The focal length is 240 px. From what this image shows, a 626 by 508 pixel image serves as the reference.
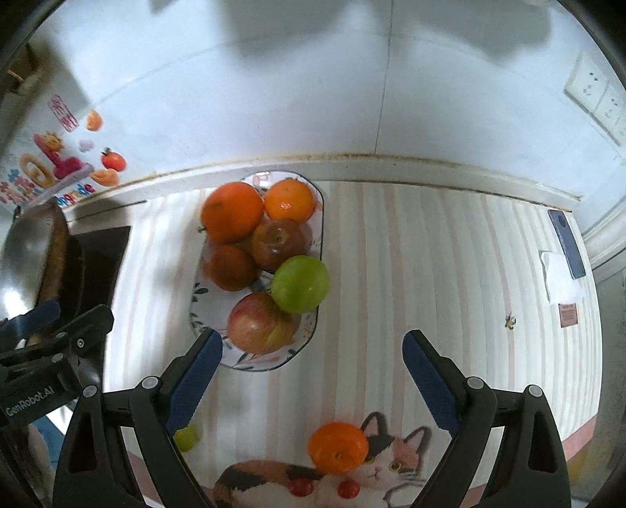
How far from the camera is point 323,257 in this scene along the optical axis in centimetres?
31.5

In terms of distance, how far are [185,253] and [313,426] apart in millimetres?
300

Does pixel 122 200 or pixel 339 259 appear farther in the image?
pixel 122 200

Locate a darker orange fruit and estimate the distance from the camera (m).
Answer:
[231,267], 0.260 m

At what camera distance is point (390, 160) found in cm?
31.7

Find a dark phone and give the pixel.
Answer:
[565,242]

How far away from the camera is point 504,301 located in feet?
0.878

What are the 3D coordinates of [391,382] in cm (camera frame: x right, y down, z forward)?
(9.5, 13.8, 25.0)

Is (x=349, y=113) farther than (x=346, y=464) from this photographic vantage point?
Yes

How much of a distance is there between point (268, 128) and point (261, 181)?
8.7 cm

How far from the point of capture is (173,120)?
0.249m

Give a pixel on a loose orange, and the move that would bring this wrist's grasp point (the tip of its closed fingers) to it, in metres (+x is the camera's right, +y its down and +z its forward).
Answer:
[338,448], offset (0.026, 0.143, 0.059)

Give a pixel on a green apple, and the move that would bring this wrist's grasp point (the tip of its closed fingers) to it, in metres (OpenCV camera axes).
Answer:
(300, 284), offset (-0.011, -0.019, 0.098)

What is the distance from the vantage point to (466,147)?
10.75 inches

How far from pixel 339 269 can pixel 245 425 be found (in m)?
0.233

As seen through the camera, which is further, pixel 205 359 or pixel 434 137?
pixel 434 137

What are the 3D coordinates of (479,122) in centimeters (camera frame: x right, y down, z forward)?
(22.9, -19.6, 22.5)

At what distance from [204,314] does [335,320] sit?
0.535 feet

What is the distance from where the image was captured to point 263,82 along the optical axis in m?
0.214

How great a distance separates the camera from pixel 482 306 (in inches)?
10.61

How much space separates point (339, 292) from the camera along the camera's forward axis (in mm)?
296

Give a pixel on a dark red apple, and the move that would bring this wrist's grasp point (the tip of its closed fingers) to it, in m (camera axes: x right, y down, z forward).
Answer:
(278,243), offset (-0.036, -0.060, 0.127)

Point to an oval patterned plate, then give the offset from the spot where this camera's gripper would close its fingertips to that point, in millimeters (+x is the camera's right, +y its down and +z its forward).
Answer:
[200, 309], offset (-139, 18, 148)
